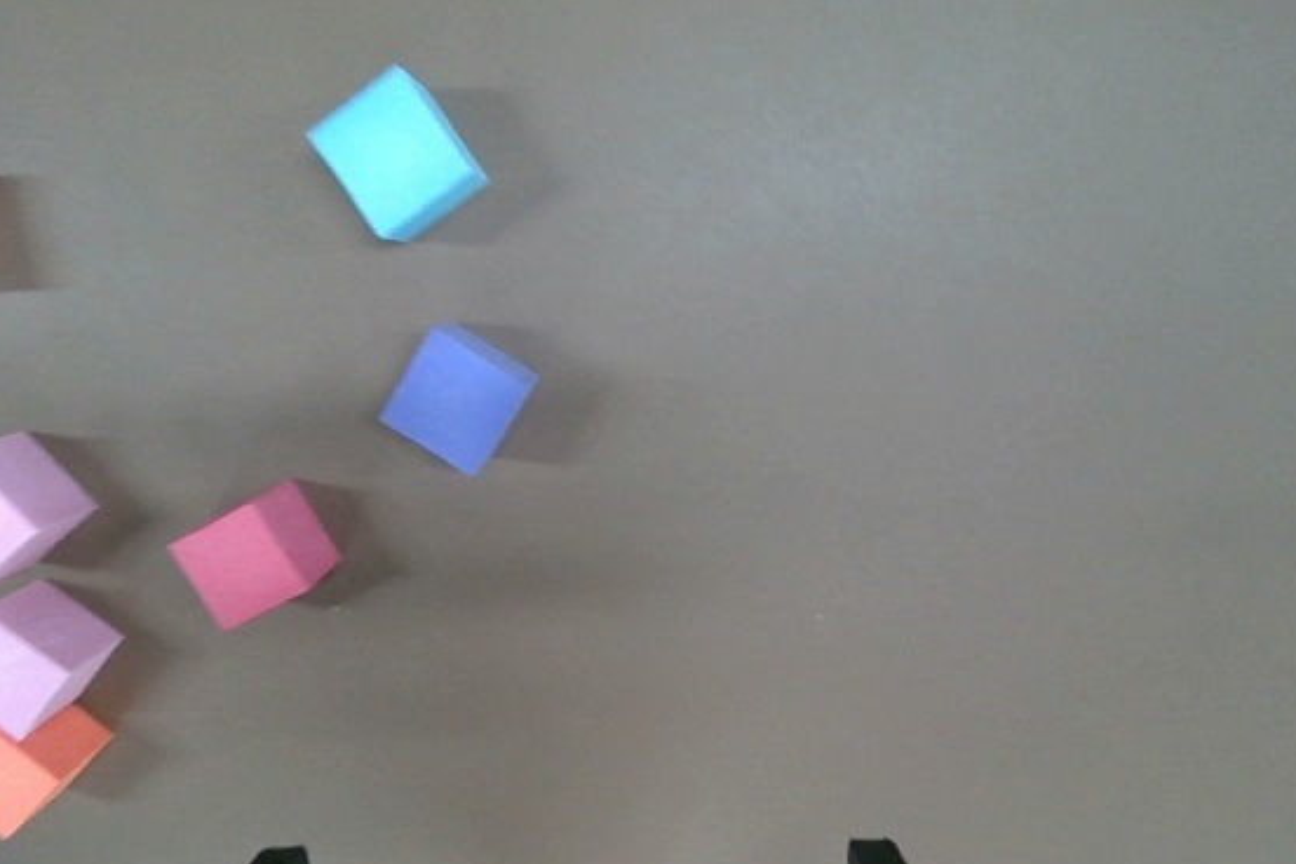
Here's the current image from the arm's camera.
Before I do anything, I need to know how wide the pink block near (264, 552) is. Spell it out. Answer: Six centimetres
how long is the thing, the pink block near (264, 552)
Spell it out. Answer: Eight centimetres
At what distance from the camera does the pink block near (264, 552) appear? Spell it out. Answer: Fifty-two centimetres
